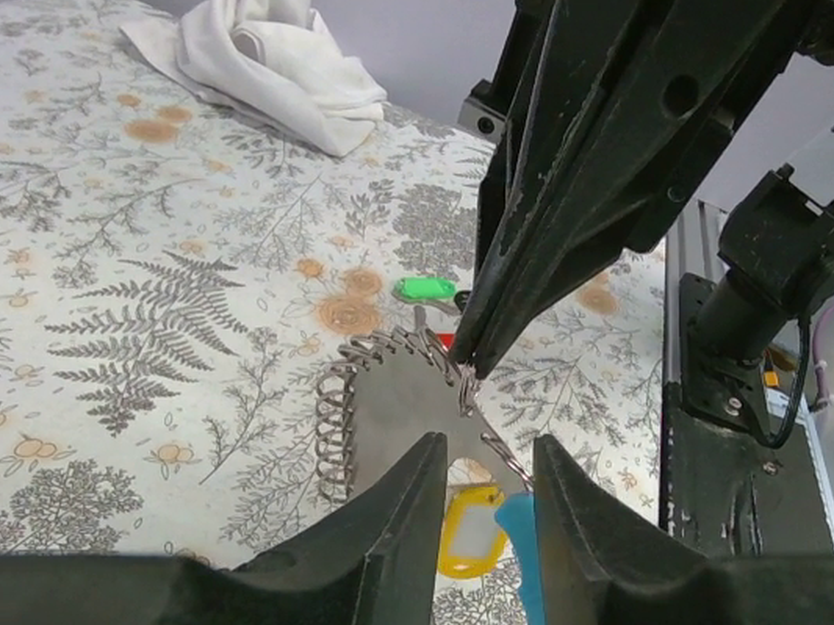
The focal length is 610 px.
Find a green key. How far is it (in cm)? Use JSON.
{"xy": [415, 290], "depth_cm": 45.4}
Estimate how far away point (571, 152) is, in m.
0.14
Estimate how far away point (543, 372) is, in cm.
44.0
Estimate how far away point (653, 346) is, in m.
0.51
